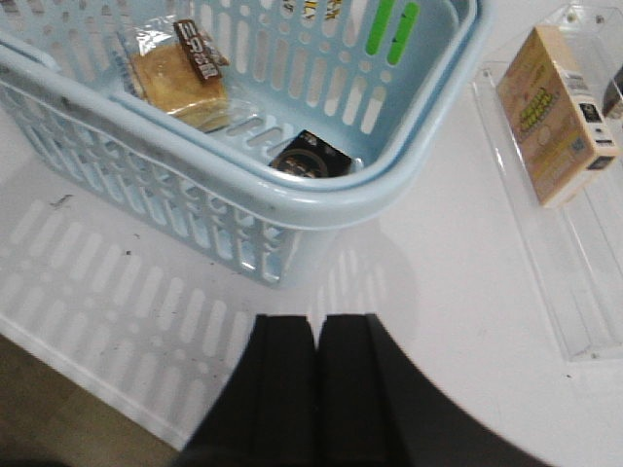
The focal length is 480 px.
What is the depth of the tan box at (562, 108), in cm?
45.2
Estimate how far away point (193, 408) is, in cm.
33.0
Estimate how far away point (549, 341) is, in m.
0.387
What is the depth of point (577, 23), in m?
0.457
